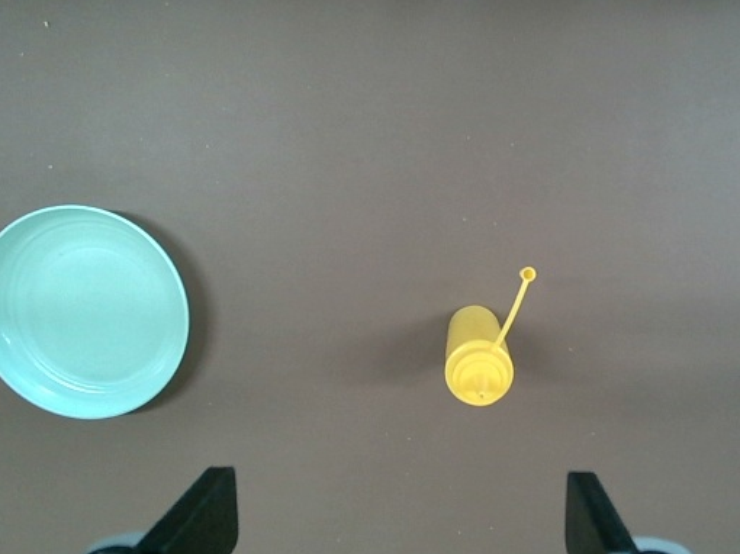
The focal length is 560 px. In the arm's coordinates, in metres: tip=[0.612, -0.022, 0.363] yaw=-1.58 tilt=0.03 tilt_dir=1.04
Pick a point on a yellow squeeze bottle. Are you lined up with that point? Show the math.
Yellow squeeze bottle: at (479, 367)
Where the gripper would land: (436, 302)
Gap right in the image ≈ 0.032 m
Gap up in the image ≈ -0.023 m
Image right, in the arm's axes = (cos(yaw), sin(yaw)) = (cos(-1.58), sin(-1.58)) = (-0.009, -1.000)
Image up, in the arm's axes = (-sin(yaw), cos(yaw)) = (1.000, -0.009)
Move = gap right · image right + gap up · image up = 0.032 · (-0.009, -1.000) + (-0.023) · (1.000, -0.009) = (-0.023, -0.032) m
New position = tip + move = (0.612, -0.022) + (-0.023, -0.032) = (0.589, -0.054) m
Distance to move = √((-0.023)² + (-0.032)²) = 0.039 m
Lined up (within 0.02 m)? 0.039 ≥ 0.02, so no
